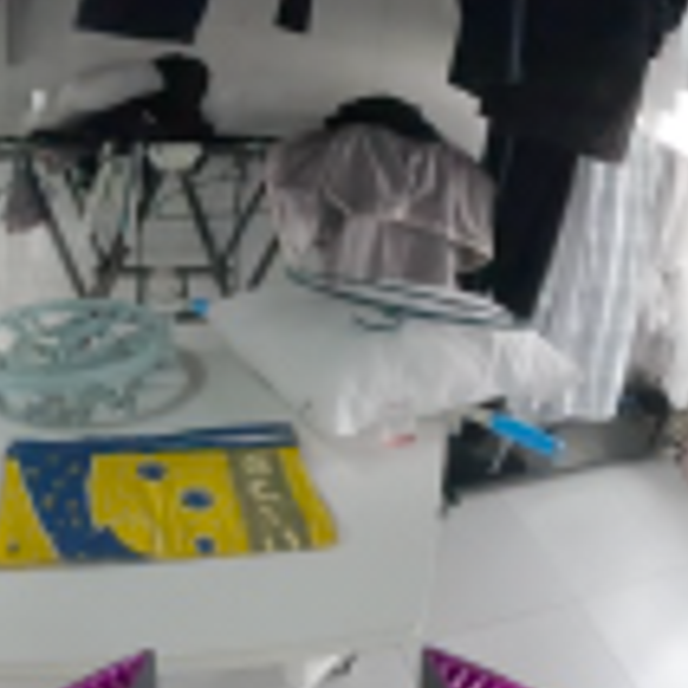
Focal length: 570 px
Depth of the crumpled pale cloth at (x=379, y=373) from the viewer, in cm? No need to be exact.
68 cm
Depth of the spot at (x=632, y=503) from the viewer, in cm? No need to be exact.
216 cm
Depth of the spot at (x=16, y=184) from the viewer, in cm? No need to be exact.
134 cm
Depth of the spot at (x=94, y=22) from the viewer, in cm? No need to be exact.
49 cm
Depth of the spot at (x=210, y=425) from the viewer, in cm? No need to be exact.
71 cm
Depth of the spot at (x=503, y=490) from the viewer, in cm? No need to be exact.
209 cm
